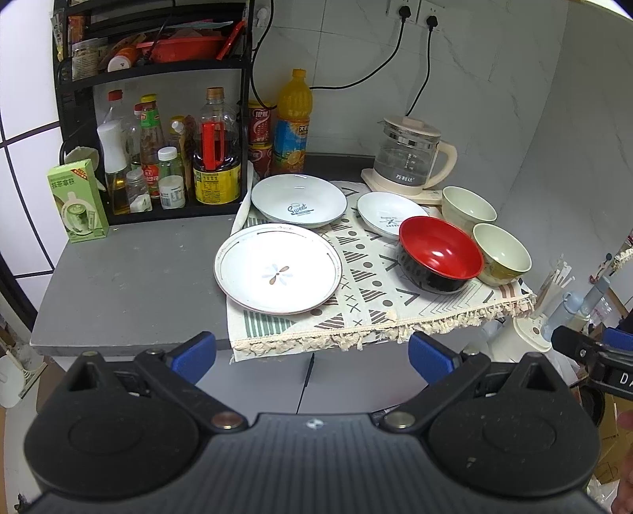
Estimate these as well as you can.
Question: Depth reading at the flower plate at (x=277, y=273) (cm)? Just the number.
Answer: 46.6

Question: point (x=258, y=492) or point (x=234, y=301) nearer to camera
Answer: point (x=258, y=492)

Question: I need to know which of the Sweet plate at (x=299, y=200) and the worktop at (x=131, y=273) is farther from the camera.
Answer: Sweet plate

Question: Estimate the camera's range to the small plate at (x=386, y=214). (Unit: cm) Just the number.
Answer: 64.4

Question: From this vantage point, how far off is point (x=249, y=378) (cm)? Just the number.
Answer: 48.3

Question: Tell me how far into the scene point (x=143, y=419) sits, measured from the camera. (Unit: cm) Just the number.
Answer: 5.2

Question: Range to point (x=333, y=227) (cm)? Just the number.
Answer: 58.4

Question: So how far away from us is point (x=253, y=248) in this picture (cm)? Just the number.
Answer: 48.9

